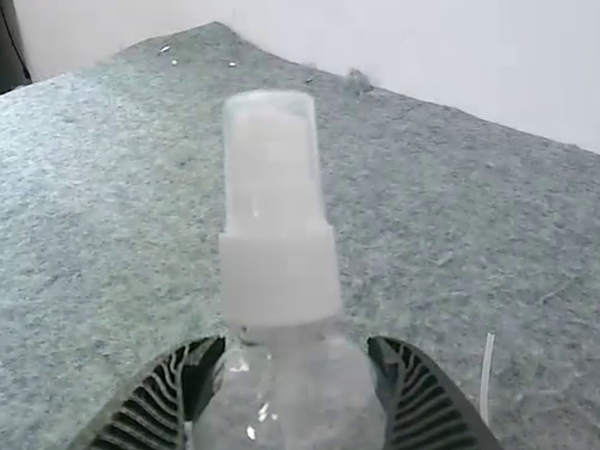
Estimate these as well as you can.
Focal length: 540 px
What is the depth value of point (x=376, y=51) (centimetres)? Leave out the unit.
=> 60.7
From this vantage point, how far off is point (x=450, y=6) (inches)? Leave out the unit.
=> 20.6
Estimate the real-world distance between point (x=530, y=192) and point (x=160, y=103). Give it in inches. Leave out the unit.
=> 13.6
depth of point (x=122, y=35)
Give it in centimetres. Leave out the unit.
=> 93.8
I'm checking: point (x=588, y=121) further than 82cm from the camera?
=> No
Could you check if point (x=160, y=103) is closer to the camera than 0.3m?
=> No
